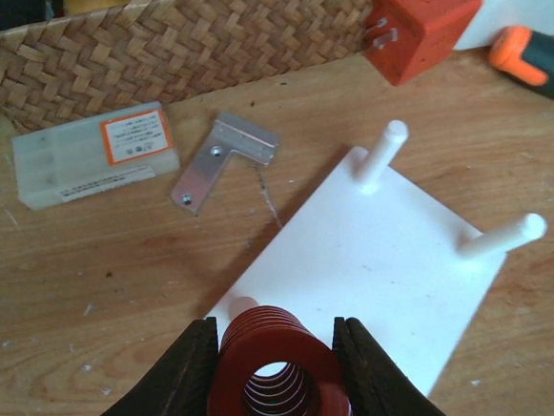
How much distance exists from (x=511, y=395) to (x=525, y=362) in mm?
23

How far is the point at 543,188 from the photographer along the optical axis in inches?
10.78

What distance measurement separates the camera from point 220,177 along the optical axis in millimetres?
257

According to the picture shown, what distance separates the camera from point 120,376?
0.206 m

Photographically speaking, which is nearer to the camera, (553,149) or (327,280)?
(327,280)

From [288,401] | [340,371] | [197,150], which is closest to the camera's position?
[340,371]

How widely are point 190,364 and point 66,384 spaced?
18.1cm

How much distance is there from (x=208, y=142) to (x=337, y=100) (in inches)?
4.21

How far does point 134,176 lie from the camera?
0.243 meters

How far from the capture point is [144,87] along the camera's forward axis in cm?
24.2

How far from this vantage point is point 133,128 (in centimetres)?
24.6

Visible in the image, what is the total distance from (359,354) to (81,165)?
221 mm

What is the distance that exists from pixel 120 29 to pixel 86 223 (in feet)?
0.394

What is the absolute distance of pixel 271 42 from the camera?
248 millimetres

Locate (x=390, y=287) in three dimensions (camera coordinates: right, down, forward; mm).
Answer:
(67, 47, 221)

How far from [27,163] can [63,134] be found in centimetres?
2.9

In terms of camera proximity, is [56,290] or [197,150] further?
[197,150]

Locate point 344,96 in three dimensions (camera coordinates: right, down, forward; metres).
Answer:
(0.053, -0.087, 0.291)

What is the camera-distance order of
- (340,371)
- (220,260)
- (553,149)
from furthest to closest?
1. (553,149)
2. (220,260)
3. (340,371)

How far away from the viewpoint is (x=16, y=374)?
0.202m

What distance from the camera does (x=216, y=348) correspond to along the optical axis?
8.9 centimetres

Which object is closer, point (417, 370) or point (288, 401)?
point (288, 401)

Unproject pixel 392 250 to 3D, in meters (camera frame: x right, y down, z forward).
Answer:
(0.071, 0.026, 0.229)
